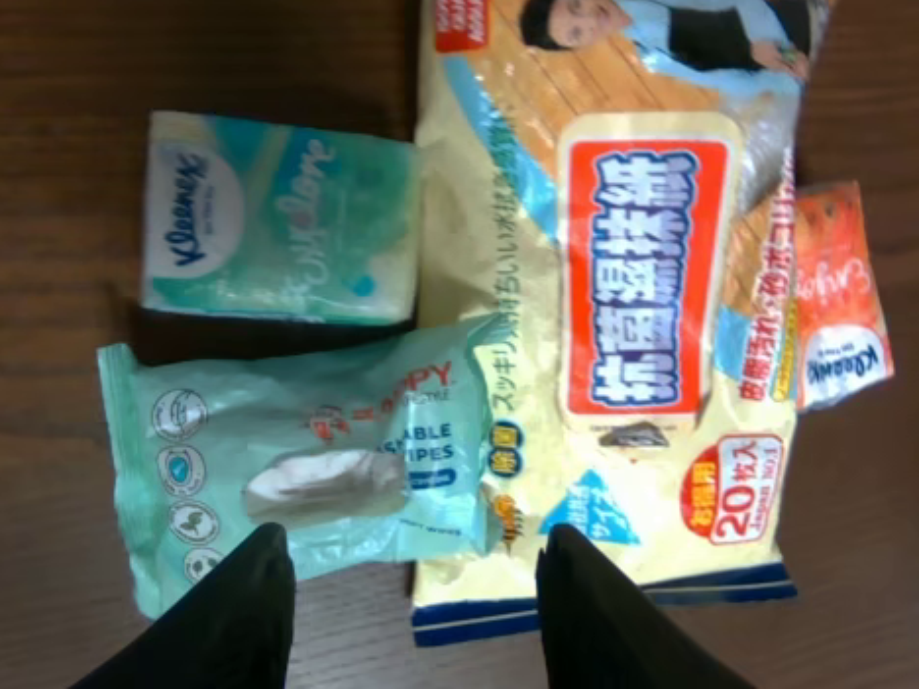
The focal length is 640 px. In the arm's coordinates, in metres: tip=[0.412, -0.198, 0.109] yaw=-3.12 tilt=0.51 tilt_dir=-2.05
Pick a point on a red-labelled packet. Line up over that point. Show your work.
Red-labelled packet: pixel (843, 334)
Where the gripper would land: (329, 458)
Error right in the picture ≈ 0.179 m
Error up in the picture ≈ 0.034 m
Picture right, in the arm's axes = (cos(yaw), sin(yaw)) = (cos(-3.12), sin(-3.12)) = (-1.000, -0.022)
Picture up, in the arm's axes = (-sin(yaw), cos(yaw)) = (0.022, -1.000)
Move = error right · picture right + error up · picture up = 0.179 · (-1.000, -0.022) + 0.034 · (0.022, -1.000) = (-0.178, -0.038) m
Goal = tip + move = (0.412, -0.198) + (-0.178, -0.038) = (0.234, -0.236) m
Length of the move = √((-0.178)² + (-0.038)²) = 0.182 m
Lined up to begin with (within 0.02 m)? 0.182 ≥ 0.02, so no
